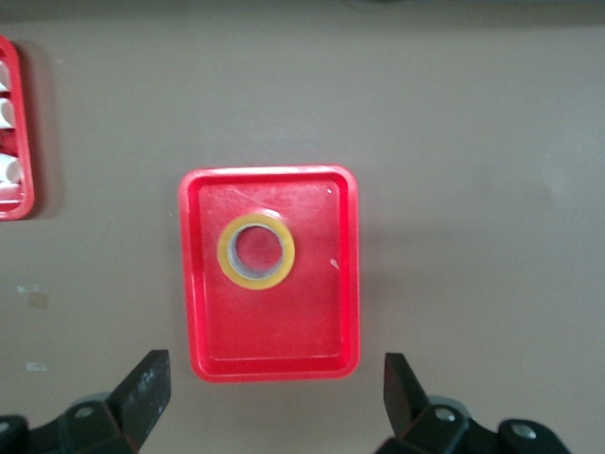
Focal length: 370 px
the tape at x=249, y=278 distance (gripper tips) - 37.7 cm.
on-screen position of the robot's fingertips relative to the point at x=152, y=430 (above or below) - Above.
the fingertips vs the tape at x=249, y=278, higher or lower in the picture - Lower.
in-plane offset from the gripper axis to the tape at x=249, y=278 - 6.7 cm left, 5.6 cm down.
